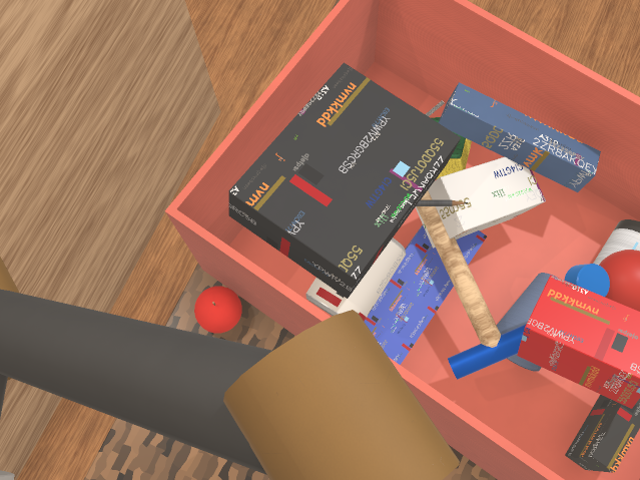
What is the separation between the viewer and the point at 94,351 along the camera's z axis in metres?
0.407

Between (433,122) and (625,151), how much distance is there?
0.810 ft

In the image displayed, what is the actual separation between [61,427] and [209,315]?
780 mm

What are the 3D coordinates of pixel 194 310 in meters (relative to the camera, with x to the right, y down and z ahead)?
(-0.157, 0.088, 0.907)

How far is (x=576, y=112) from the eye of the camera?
33.81 inches

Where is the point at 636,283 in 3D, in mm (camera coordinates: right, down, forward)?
(346, 47, 788)

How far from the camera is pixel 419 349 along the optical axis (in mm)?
920

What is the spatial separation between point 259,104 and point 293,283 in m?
0.261

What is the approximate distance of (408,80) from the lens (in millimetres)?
1039

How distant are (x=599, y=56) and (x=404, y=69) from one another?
926 mm

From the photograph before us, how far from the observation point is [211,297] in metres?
0.897

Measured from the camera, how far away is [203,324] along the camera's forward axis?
899 millimetres

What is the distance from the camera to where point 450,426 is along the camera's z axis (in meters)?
0.759

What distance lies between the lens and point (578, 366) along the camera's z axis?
0.745 m

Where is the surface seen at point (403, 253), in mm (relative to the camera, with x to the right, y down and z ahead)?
(95, 15, 830)

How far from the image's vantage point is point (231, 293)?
2.983ft
